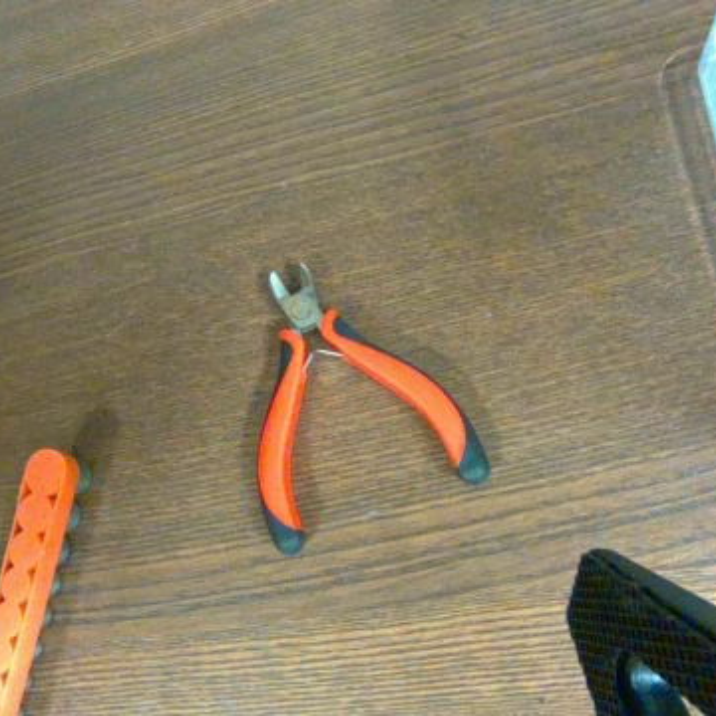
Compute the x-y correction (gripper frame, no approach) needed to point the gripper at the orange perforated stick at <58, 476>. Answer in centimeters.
left by 8.2 centimeters / down by 7.9 centimeters
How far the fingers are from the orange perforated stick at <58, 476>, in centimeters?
17.7 centimeters
